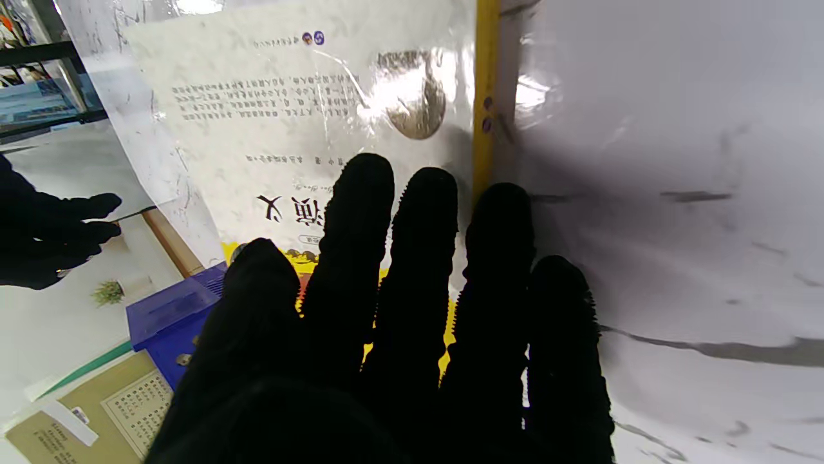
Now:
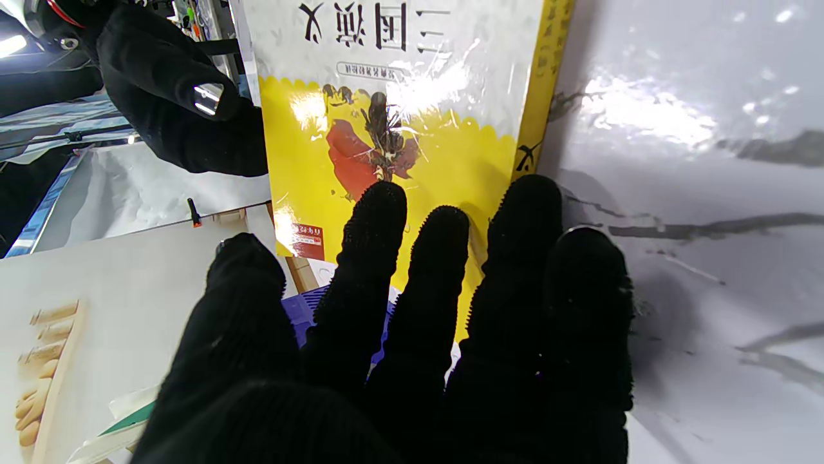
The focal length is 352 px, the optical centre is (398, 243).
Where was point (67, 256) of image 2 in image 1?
out of view
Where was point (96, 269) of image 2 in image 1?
out of view
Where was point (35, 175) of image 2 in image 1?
out of view
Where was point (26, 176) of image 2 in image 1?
out of view
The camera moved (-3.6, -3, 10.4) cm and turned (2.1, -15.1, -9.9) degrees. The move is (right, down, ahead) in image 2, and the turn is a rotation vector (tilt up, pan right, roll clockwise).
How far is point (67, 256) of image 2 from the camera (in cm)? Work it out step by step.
In image 1: out of view, so can't triangulate
Depth by eye ≈ 97.3 cm
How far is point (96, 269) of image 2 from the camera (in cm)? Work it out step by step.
In image 1: out of view, so can't triangulate
Depth by eye ≈ 94.0 cm
